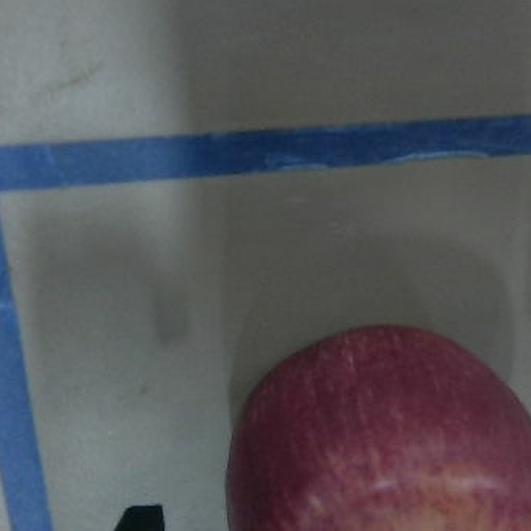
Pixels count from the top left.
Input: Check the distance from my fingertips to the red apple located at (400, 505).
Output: Right now, the red apple located at (400, 505) is 2.9 centimeters from the gripper tips.
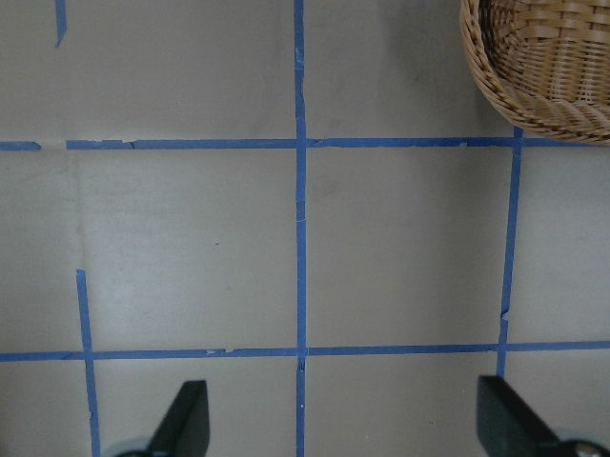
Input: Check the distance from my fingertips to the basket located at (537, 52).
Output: Right now, the basket is 43.9 centimeters from the gripper tips.
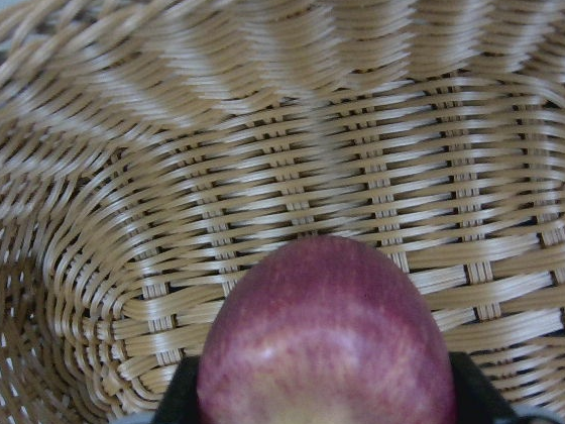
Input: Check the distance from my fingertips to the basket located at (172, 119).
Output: Right now, the basket is 10.5 centimeters from the gripper tips.
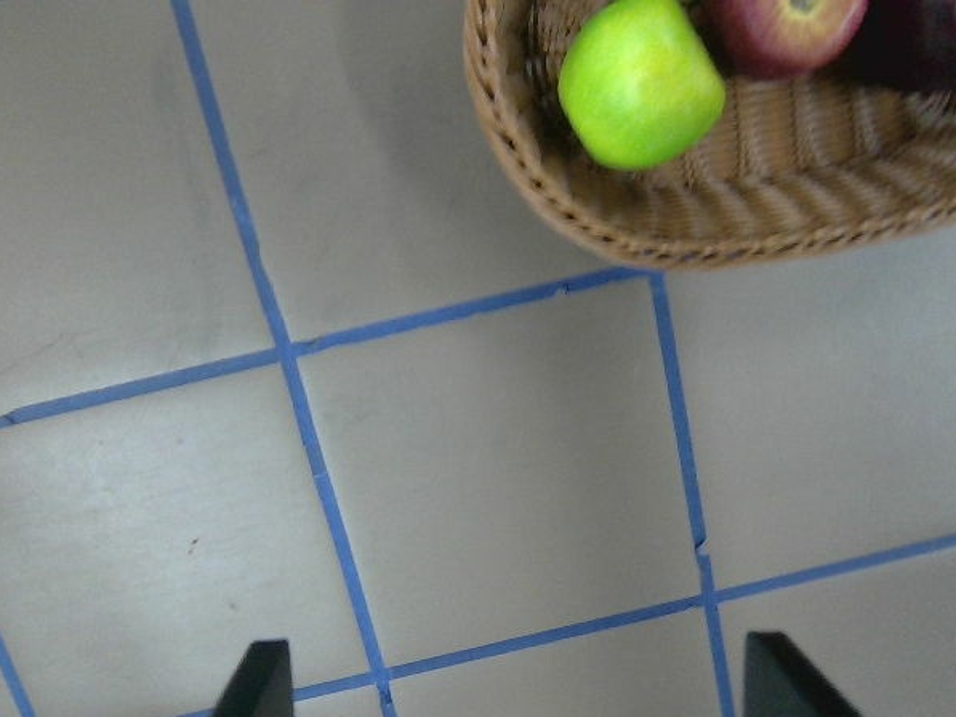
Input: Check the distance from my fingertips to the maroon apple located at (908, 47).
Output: Right now, the maroon apple located at (908, 47) is 38.0 centimeters from the gripper tips.
